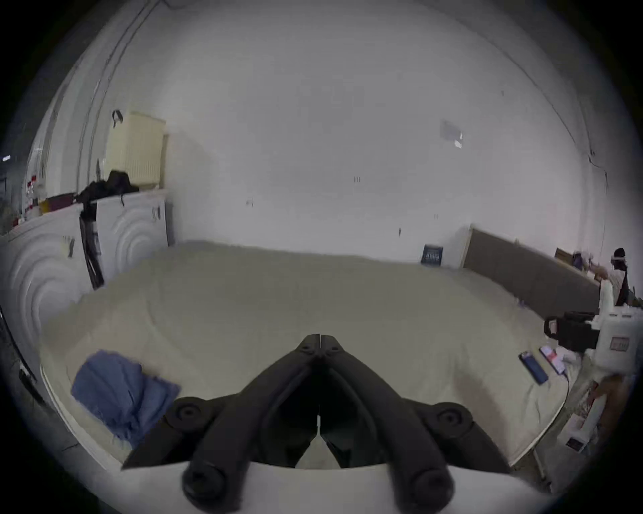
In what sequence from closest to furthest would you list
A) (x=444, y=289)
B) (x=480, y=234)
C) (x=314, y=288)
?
(x=314, y=288) → (x=444, y=289) → (x=480, y=234)

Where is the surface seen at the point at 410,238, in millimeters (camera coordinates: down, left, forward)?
(-133, -608, 1214)

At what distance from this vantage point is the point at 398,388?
1.050 feet

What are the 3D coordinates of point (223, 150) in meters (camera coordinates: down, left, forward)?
(-0.681, 0.619, 0.973)

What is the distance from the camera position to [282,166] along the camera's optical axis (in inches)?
40.75

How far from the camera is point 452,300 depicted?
0.711 m

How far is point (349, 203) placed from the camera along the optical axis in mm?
1126

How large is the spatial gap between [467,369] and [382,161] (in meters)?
1.133

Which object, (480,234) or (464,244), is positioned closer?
(480,234)

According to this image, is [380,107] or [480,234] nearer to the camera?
[380,107]

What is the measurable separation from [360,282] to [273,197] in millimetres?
723

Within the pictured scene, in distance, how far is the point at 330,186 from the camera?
1.089 metres

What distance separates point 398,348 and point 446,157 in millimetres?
1303

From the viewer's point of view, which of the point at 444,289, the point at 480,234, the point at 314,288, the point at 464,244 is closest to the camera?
the point at 314,288

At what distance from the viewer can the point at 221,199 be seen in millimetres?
1079

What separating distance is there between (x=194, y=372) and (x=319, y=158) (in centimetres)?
113.8

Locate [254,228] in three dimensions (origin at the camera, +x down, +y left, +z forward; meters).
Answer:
(-0.187, 0.427, 1.150)

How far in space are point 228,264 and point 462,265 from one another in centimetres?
155.4

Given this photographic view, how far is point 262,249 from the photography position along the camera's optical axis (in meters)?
1.113

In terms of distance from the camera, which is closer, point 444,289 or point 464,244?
point 444,289

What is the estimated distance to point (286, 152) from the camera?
1.008 meters

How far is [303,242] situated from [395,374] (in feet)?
3.124

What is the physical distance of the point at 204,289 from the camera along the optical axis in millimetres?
581
